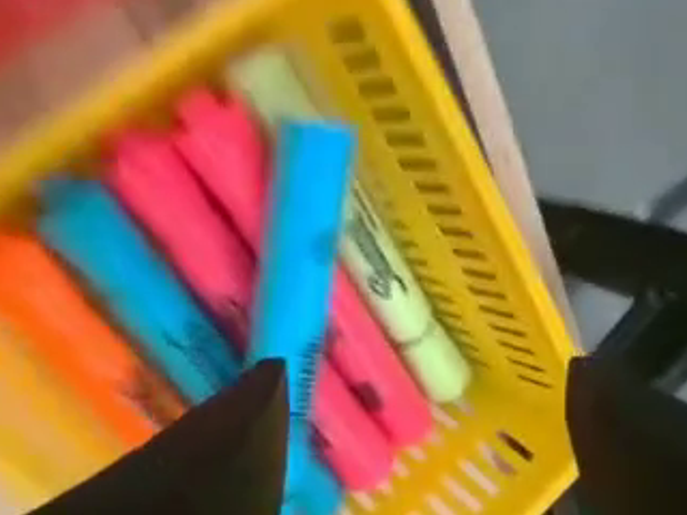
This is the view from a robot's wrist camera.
> Next, the distance between pixel (119, 31) and the blue marker seen at (301, 292). Report lengths in centimetres.
~7.6cm
> Tell which is farther away: pixel (658, 177) or the blue marker seen at (301, 292).
Pixel (658, 177)
> Tell me how far into the scene pixel (224, 241) sits, measured from the camera. Report lengths in centimetres.
~17.1cm
> Is pixel (275, 436) in excess of 6cm from the lens? Reply YES or NO.
YES
